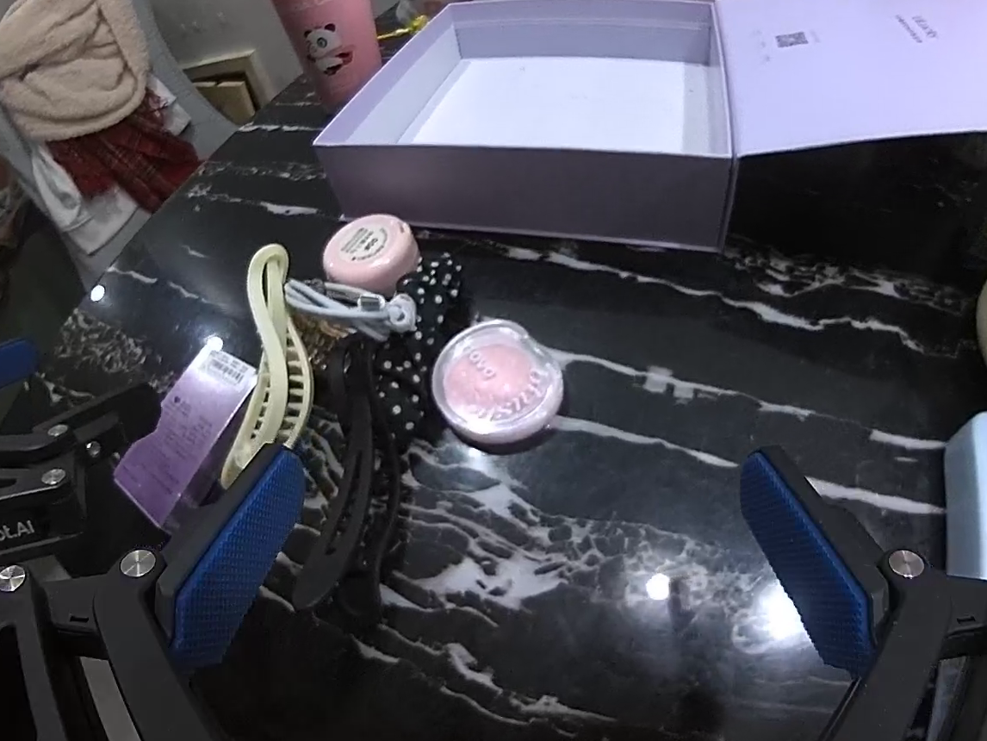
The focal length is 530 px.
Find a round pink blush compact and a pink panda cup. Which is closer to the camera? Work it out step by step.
Round pink blush compact: at (497, 386), depth ≈ 21.2 cm
Pink panda cup: at (319, 4), depth ≈ 32.8 cm
Depths: 21.2 < 32.8
Closer: round pink blush compact
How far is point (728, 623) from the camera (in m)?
0.15
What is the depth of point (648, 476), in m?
0.19
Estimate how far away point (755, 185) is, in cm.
28.6
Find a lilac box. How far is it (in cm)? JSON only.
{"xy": [544, 117], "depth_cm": 35.2}
